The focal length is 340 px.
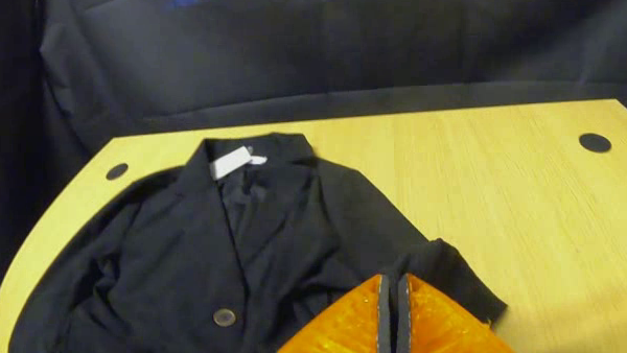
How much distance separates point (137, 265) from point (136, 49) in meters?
0.652

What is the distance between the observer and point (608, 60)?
548mm

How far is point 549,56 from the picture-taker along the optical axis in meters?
0.586

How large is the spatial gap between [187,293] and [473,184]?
13.61 inches

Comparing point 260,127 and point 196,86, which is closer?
point 260,127

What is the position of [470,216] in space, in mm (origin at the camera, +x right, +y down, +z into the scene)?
(163, 49, 332)

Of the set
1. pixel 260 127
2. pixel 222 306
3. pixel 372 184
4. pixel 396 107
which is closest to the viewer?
pixel 222 306

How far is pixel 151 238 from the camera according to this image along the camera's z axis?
0.385 meters

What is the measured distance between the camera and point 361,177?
403 mm

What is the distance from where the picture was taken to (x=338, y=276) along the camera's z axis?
29.7cm

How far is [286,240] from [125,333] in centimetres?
21.2

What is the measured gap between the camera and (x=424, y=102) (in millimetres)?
716

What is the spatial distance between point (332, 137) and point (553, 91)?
553 mm

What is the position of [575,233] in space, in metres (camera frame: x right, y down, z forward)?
(0.257, 0.070, 0.268)

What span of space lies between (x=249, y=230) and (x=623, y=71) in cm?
90.9

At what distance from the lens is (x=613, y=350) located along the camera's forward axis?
0.158m

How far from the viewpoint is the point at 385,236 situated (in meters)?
0.331

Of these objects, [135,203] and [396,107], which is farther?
[396,107]

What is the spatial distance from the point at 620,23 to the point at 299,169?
809 mm

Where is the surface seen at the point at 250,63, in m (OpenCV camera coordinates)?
(-0.148, -0.279, 0.718)

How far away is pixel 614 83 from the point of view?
577mm

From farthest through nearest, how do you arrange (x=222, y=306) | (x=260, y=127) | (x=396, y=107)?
(x=396, y=107) → (x=260, y=127) → (x=222, y=306)

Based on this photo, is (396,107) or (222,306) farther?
(396,107)
